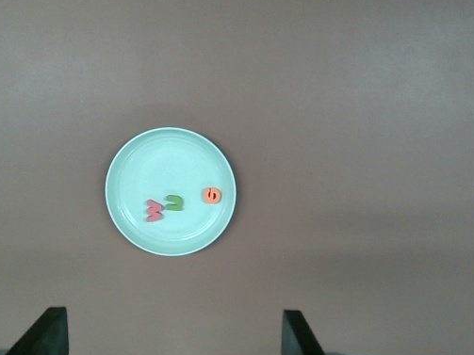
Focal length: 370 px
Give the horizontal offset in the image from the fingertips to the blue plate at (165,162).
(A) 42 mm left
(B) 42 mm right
A
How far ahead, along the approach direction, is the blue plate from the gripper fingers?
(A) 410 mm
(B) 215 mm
A
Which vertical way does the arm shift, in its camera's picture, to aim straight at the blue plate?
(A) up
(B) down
A
